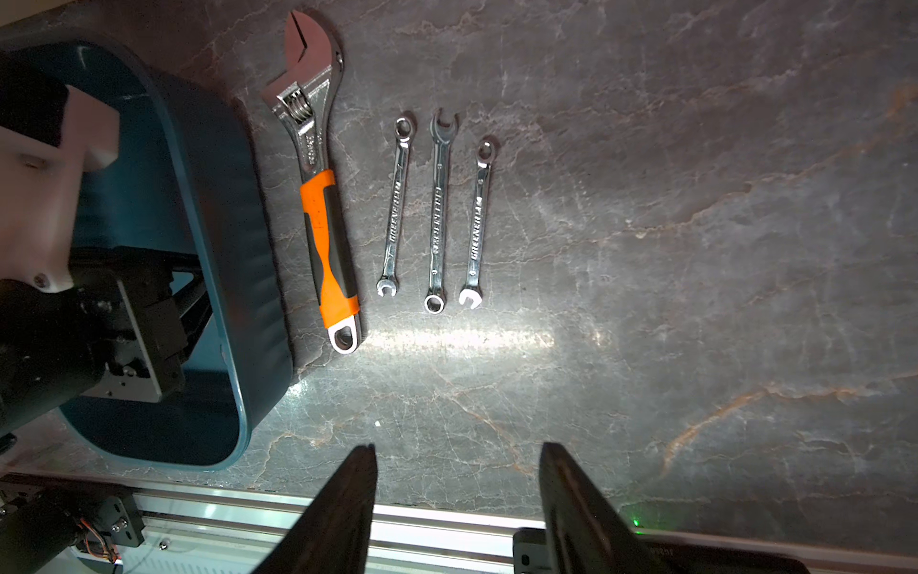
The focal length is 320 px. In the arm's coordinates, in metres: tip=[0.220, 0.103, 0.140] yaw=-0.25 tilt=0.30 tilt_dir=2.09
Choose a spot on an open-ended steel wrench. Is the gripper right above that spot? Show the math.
Open-ended steel wrench: at (470, 293)
Spot straight below the gripper: (496, 311)
Offset right in the image ≈ -0.018 m
Offset up in the image ≈ 0.012 m
Image right, in the arm's axes = (cos(yaw), sin(yaw)) = (cos(-0.25), sin(-0.25)) = (0.969, -0.247)
Image up, in the arm's axes = (-sin(yaw), cos(yaw)) = (0.247, 0.969)
Move = offset right * image right + offset up * image up = -0.018 * (0.969, -0.247) + 0.012 * (0.247, 0.969) = (-0.014, 0.016) m
Target = tip + move = (0.220, 0.103) + (-0.014, 0.016) = (0.206, 0.119) m
Length of the move = sqrt((-0.014)^2 + 0.016^2) = 0.021 m
Lined up (within 0.02 m)? 0.021 >= 0.02, so no
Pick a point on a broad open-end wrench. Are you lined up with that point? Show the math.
Broad open-end wrench: at (441, 132)
Spot straight below the gripper: (496, 311)
Offset right in the image ≈ -0.036 m
Offset up in the image ≈ 0.106 m
Image right, in the arm's axes = (cos(yaw), sin(yaw)) = (cos(-0.25), sin(-0.25)) = (0.969, -0.247)
Image up, in the arm's axes = (-sin(yaw), cos(yaw)) = (0.247, 0.969)
Move = offset right * image right + offset up * image up = -0.036 * (0.969, -0.247) + 0.106 * (0.247, 0.969) = (-0.009, 0.112) m
Target = tip + move = (0.220, 0.103) + (-0.009, 0.112) = (0.211, 0.215) m
Length of the move = sqrt((-0.009)^2 + 0.112^2) = 0.112 m
Lined up (within 0.02 m)? 0.112 >= 0.02, so no
